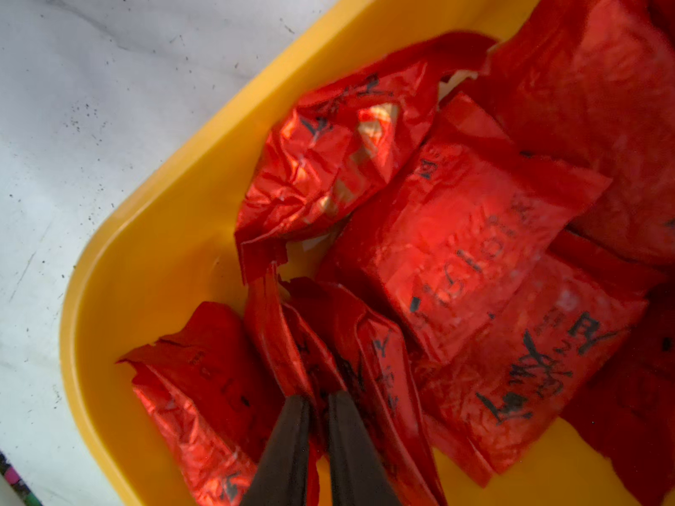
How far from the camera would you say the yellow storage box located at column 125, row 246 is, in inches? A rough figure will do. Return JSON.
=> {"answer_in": 3}
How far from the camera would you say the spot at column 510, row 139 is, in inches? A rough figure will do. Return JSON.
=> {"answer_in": 4}
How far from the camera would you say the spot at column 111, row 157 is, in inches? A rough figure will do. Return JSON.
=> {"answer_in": 5}
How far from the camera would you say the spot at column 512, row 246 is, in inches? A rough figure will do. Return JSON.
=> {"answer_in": 3}
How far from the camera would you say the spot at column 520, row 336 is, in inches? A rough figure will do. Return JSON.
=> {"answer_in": 4}
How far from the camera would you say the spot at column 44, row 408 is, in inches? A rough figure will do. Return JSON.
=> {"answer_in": 6}
